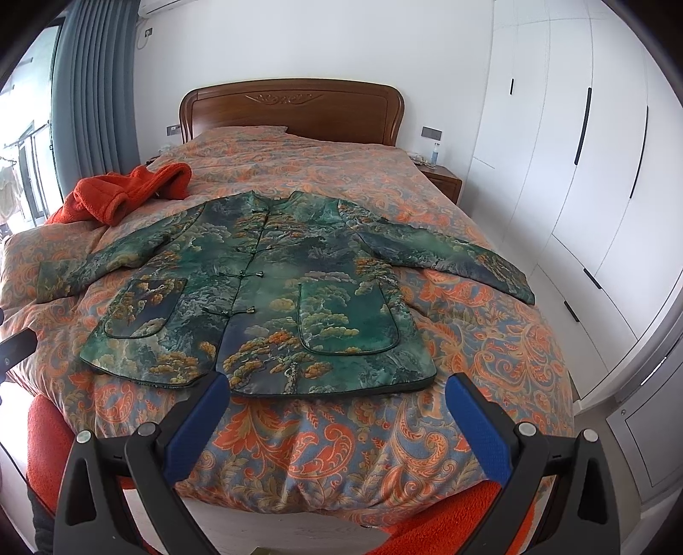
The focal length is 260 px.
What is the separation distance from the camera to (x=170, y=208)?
0.674m

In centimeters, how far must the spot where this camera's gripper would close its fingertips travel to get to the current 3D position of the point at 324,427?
17.9

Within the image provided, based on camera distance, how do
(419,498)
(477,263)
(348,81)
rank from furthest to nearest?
1. (348,81)
2. (477,263)
3. (419,498)

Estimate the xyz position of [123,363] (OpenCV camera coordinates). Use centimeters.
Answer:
(-28.7, 9.5, 26.1)

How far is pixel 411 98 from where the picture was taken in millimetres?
1628

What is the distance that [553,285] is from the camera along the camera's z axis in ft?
3.663

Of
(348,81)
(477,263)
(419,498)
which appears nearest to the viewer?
(419,498)

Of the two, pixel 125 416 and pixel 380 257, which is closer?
pixel 125 416

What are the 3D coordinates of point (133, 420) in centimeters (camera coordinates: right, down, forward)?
(-25.0, 15.7, 22.4)

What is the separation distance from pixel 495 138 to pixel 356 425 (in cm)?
223.2

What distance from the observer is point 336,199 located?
68.5 centimetres

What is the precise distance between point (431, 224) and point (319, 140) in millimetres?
1544

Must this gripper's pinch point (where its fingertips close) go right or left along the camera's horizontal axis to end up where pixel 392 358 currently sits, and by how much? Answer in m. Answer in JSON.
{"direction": "right", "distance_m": 0.068}

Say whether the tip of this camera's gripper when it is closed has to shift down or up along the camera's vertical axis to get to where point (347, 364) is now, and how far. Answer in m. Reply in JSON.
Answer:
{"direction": "down", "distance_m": 0.048}

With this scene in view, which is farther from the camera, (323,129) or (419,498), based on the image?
(323,129)

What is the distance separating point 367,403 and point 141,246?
1.824 ft

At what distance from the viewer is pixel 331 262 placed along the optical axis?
47.2cm

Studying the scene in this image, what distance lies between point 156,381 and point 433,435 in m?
0.331

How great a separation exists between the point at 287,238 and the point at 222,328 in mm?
272

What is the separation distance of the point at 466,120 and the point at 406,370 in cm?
234.3

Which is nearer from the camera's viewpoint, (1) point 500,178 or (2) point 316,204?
(2) point 316,204

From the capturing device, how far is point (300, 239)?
1.751 ft

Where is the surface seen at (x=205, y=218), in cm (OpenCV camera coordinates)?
(-32.9, -18.7, 58.7)

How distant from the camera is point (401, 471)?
22.7 cm

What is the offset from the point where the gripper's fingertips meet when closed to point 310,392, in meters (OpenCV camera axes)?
(-0.028, 0.072, 0.143)

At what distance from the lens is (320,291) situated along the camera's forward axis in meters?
0.393

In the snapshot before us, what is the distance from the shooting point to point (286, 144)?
1.489 meters
